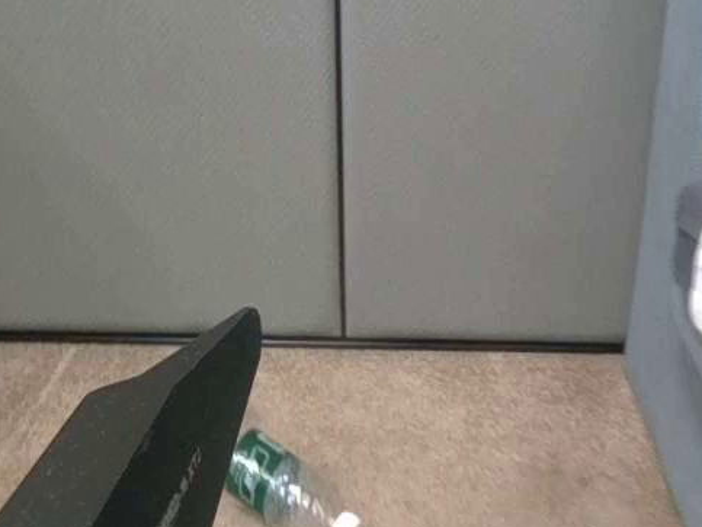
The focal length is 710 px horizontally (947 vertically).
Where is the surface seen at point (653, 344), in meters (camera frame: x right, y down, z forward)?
(0.373, 0.074, 0.825)

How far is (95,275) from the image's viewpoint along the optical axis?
3.267 ft

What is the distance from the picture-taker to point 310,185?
906 mm

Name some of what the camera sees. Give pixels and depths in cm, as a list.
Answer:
- small green bottle (285,497): 73.1 cm

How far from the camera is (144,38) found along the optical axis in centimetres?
87.4

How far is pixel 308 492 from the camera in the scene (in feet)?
2.54

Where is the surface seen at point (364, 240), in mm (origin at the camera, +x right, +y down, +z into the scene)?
(21, -21, 927)

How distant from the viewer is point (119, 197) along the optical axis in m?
0.94

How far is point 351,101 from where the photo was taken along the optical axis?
0.87 metres

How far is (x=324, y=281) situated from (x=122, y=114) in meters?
0.28

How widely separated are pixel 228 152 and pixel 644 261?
525 millimetres

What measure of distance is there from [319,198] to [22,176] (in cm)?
36.5

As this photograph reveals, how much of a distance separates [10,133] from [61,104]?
7.8 centimetres

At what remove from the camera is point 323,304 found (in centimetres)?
98.1

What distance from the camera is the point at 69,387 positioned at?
97.1 centimetres
